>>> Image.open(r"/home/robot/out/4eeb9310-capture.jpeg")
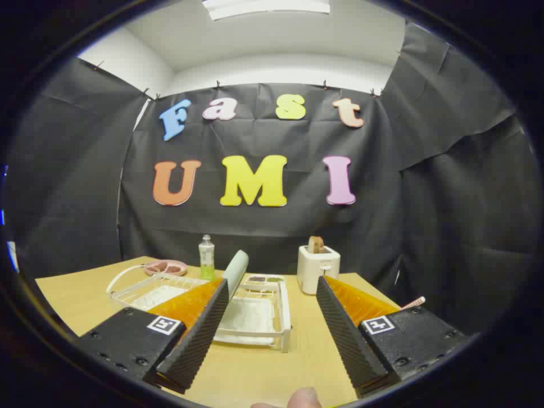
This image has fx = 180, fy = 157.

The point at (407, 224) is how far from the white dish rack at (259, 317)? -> The segment joining the white dish rack at (259, 317) and the point at (407, 224) has a length of 0.913m.
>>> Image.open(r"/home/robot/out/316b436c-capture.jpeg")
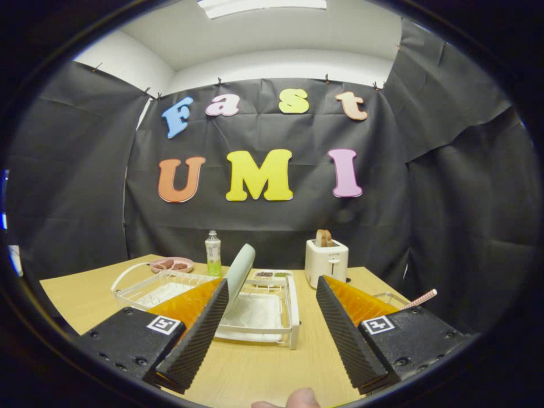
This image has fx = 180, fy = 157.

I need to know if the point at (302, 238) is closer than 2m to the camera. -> Yes
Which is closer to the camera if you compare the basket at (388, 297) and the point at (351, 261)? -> Of the basket at (388, 297) and the point at (351, 261), the shallower in depth is the basket at (388, 297).
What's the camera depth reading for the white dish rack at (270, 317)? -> From the lens, the white dish rack at (270, 317) is about 0.334m away.
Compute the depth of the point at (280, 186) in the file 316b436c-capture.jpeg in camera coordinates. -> The z-distance from the camera to the point at (280, 186) in the file 316b436c-capture.jpeg is 0.910m.
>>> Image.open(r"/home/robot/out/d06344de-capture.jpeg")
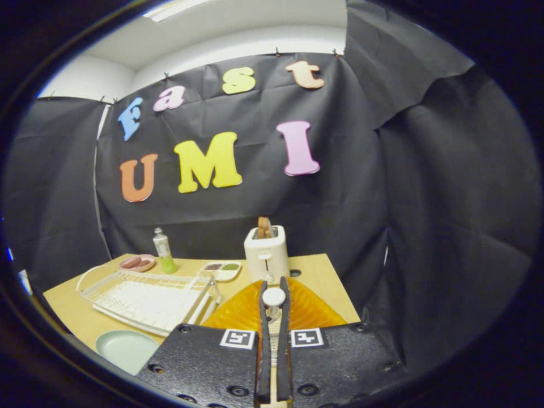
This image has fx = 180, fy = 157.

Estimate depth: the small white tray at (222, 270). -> The distance from the camera to the small white tray at (222, 270) is 0.614m.
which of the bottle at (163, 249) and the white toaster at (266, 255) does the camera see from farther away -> Of the two, the bottle at (163, 249) and the white toaster at (266, 255), the farther is the bottle.
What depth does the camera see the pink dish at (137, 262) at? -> The picture puts the pink dish at (137, 262) at a depth of 0.661m.
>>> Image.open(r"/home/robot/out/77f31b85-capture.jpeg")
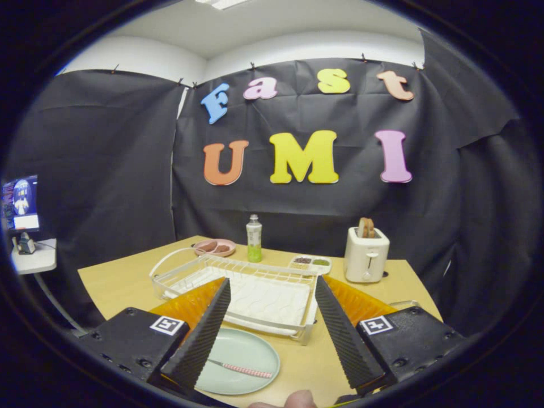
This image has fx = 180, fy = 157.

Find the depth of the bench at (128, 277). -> The estimated depth of the bench at (128, 277) from the camera is 0.405m.
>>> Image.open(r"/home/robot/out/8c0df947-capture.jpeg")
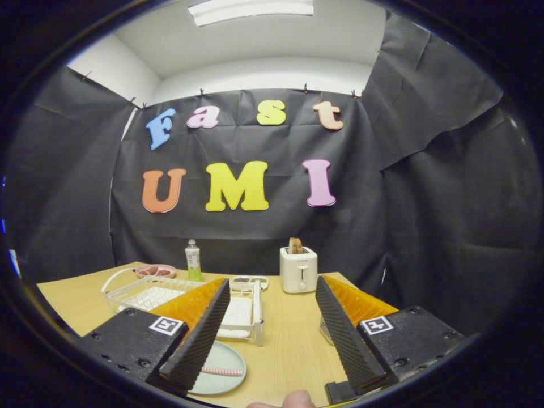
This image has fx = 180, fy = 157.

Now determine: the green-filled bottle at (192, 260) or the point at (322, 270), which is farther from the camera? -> In this photo, of the green-filled bottle at (192, 260) and the point at (322, 270), the more distant one is the point at (322, 270).
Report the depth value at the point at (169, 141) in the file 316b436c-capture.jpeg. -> Relative to the camera, the point at (169, 141) in the file 316b436c-capture.jpeg sits at a depth of 0.951m.
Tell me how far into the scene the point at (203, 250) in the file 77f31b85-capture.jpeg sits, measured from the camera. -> In camera coordinates, the point at (203, 250) in the file 77f31b85-capture.jpeg has a depth of 0.729m.
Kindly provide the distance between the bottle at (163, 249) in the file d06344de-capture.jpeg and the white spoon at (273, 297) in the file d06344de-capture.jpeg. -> The direct distance between the bottle at (163, 249) in the file d06344de-capture.jpeg and the white spoon at (273, 297) in the file d06344de-capture.jpeg works out to 0.672m.
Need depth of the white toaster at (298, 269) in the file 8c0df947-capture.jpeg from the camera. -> The camera is separated from the white toaster at (298, 269) in the file 8c0df947-capture.jpeg by 0.562m.
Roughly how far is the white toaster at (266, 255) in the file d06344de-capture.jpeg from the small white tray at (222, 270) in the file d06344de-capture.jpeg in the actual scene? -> As the crow flies, the white toaster at (266, 255) in the file d06344de-capture.jpeg to the small white tray at (222, 270) in the file d06344de-capture.jpeg is 0.242m.
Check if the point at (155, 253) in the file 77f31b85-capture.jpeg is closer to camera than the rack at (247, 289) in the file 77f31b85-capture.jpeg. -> No
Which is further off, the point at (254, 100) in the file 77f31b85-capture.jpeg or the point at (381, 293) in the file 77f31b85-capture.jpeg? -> Between the point at (254, 100) in the file 77f31b85-capture.jpeg and the point at (381, 293) in the file 77f31b85-capture.jpeg, the one lying at greater depth is the point at (254, 100) in the file 77f31b85-capture.jpeg.
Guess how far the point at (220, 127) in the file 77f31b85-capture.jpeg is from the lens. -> Relative to the camera, the point at (220, 127) in the file 77f31b85-capture.jpeg sits at a depth of 1.011m.
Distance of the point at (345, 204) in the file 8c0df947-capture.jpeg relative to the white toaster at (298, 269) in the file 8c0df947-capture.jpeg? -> The segment joining the white toaster at (298, 269) in the file 8c0df947-capture.jpeg and the point at (345, 204) in the file 8c0df947-capture.jpeg has a length of 0.575m.
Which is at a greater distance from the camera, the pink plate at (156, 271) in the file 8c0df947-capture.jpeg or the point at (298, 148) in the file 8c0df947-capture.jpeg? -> Depth comparison of the pink plate at (156, 271) in the file 8c0df947-capture.jpeg and the point at (298, 148) in the file 8c0df947-capture.jpeg: the farther is the point at (298, 148) in the file 8c0df947-capture.jpeg.
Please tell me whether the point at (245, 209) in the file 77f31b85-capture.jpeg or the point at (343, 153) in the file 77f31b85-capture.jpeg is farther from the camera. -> Between the point at (245, 209) in the file 77f31b85-capture.jpeg and the point at (343, 153) in the file 77f31b85-capture.jpeg, the one lying at greater depth is the point at (245, 209) in the file 77f31b85-capture.jpeg.
